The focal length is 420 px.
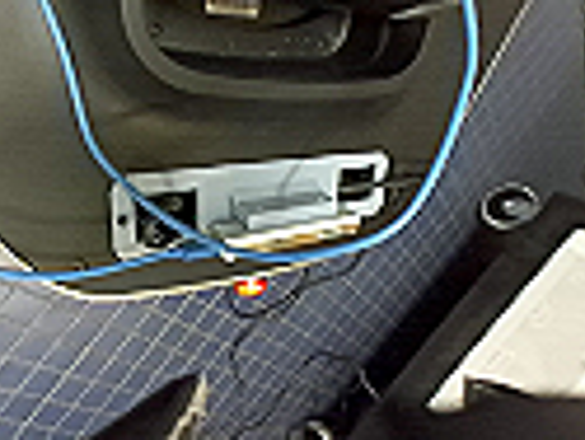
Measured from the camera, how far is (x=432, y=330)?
1305mm

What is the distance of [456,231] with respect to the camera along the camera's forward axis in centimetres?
113.7

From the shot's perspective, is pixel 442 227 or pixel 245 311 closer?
pixel 245 311

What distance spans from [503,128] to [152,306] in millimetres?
910

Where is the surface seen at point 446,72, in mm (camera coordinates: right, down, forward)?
(121, -116, 347)

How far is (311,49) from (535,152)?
1109 mm

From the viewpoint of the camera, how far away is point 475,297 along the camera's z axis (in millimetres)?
989

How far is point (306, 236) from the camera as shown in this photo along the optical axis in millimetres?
275

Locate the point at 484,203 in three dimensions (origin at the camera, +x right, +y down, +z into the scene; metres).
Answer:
(0.494, -0.041, 1.139)

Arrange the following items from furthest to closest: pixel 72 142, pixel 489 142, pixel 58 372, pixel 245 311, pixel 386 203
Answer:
pixel 489 142 > pixel 245 311 > pixel 58 372 > pixel 386 203 > pixel 72 142

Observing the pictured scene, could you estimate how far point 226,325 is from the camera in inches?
30.81

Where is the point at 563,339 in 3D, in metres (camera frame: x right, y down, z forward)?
(0.544, 0.242, 0.890)

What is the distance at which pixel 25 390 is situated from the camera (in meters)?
0.581

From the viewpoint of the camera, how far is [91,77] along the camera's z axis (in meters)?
0.194

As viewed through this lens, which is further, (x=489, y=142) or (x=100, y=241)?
(x=489, y=142)

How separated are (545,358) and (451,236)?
1.162 feet

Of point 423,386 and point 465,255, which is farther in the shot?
point 465,255

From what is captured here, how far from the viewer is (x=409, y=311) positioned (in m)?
1.168

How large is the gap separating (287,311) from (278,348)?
9.6 centimetres

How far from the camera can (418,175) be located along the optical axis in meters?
0.365

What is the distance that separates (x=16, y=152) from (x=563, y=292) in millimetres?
1033

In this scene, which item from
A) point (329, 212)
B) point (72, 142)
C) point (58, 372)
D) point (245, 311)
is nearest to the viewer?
point (72, 142)

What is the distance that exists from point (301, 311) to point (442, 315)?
59.3 cm
